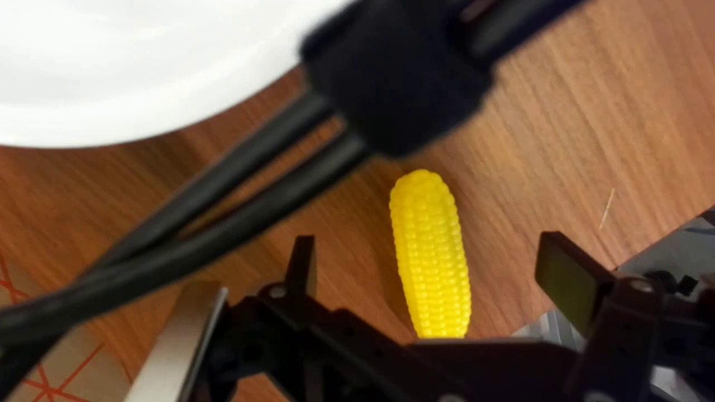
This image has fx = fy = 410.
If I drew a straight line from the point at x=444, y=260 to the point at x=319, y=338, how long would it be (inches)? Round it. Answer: They're about 4 in apart.
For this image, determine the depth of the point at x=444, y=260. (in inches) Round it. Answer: The point at x=444, y=260 sits about 7 in away.
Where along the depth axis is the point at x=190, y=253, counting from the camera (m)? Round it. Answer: Maybe 0.09 m.
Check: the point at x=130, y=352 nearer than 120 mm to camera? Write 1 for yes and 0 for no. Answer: 0
